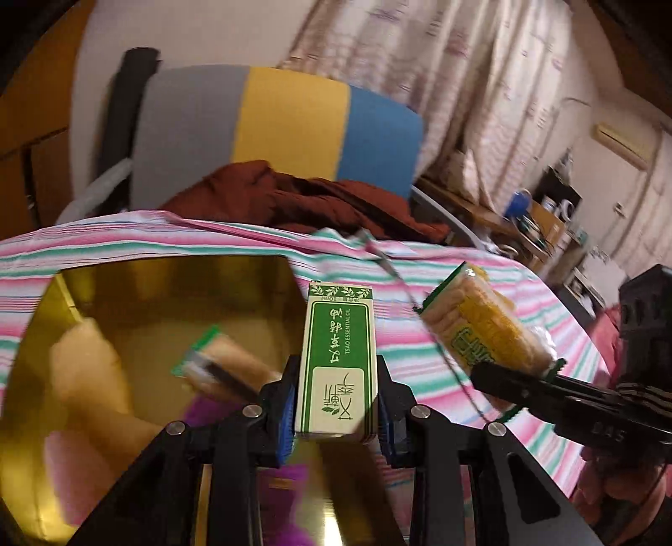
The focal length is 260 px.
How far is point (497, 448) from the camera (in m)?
0.054
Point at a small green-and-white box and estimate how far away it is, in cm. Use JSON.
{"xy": [337, 400], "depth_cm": 9.0}
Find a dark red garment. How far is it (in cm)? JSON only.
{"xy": [248, 192], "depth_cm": 46.3}
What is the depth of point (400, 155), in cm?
93.1
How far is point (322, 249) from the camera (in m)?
0.382
